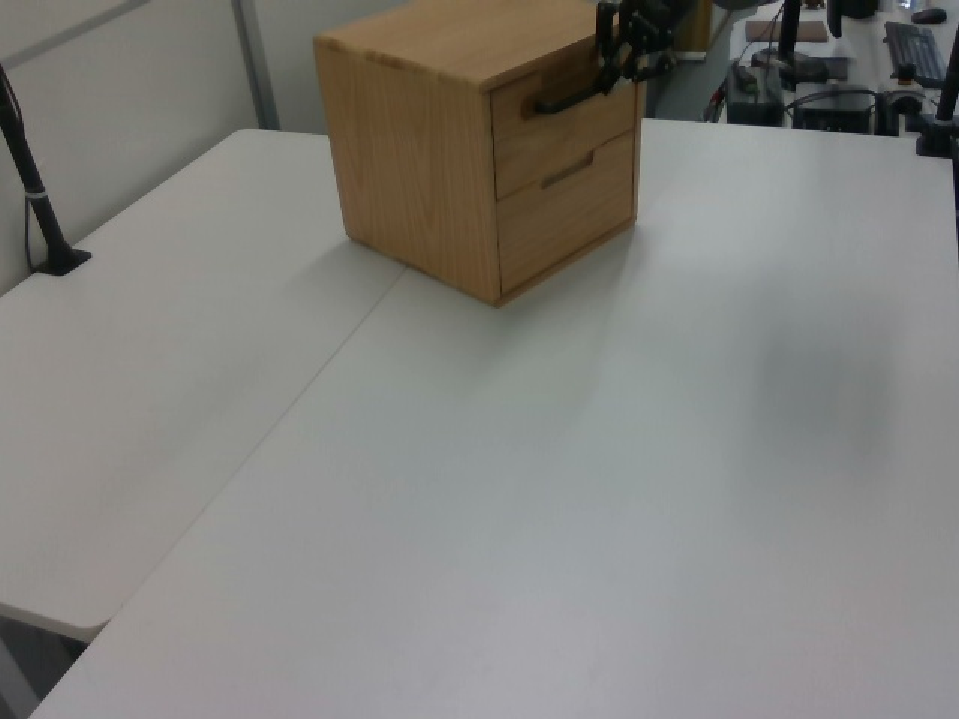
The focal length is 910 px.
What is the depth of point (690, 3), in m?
1.117
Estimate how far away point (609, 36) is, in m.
1.222
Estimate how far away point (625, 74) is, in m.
1.214
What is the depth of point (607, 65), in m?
1.223
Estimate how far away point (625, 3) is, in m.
1.167
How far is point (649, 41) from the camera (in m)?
1.173
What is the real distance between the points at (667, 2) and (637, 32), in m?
0.070
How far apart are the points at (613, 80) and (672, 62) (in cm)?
8.6
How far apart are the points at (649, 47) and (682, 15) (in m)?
0.061
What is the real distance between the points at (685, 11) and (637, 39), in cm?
7.1
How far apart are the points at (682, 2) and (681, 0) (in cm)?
0.3
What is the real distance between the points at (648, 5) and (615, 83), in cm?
13.0
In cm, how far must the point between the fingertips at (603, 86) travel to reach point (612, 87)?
1.9
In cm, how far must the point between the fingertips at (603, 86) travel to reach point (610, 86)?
2.1
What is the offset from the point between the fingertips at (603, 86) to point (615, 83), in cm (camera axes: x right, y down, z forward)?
1.3, 0.2, -2.0
